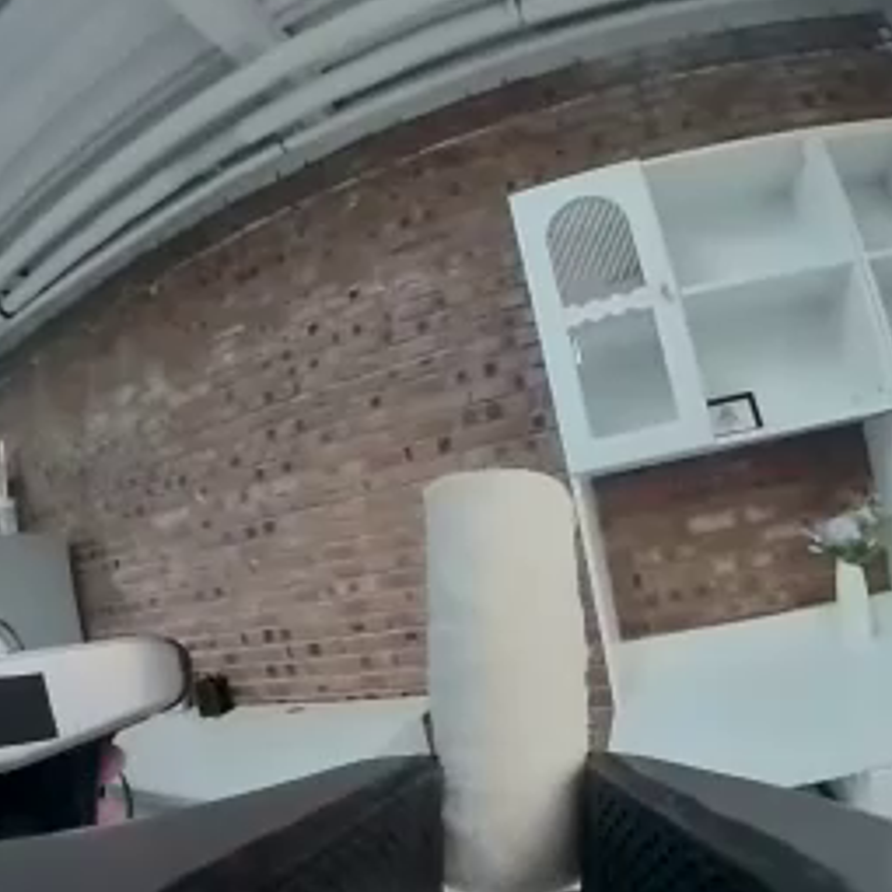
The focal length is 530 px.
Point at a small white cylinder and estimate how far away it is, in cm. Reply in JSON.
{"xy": [505, 659], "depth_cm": 10.3}
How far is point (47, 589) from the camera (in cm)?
164.3
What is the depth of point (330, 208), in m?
1.58
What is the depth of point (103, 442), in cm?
181.6
